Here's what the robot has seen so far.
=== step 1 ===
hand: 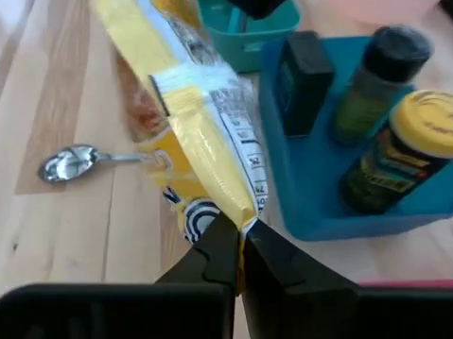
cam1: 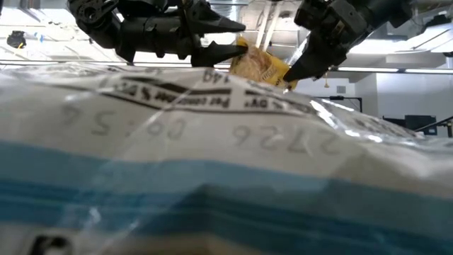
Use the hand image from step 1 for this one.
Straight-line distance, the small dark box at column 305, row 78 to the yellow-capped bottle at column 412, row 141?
9.6 centimeters

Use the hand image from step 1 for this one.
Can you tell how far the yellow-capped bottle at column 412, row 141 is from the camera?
19.4 centimeters

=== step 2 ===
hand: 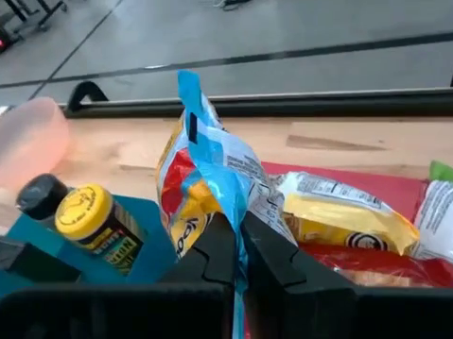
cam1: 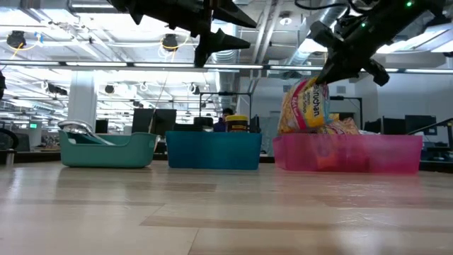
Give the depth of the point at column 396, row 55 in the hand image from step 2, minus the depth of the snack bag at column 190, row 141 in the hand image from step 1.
158.0 centimeters

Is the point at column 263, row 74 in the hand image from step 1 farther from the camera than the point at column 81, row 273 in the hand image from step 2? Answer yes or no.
no

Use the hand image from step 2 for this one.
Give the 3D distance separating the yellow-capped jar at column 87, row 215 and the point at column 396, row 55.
187.4 centimeters

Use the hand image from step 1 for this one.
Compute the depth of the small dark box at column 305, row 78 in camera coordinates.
25.3 centimeters

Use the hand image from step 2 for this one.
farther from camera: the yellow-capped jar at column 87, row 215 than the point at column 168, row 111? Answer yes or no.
no

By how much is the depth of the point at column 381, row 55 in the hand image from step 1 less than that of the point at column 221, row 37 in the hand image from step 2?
221.1 centimeters

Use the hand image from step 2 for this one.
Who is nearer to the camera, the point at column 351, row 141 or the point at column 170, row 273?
the point at column 170, row 273

